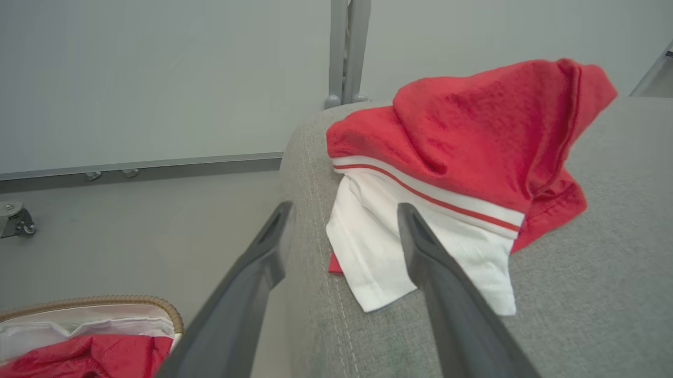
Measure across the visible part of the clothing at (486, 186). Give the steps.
True size ≈ 19.4 cm
Endpoints: (340, 186), (579, 187)
Apparent size = √((579 - 340)² + (187 - 186)²) = 239 px
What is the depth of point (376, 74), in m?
0.614
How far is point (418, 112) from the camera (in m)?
0.186
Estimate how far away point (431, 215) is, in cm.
17.0
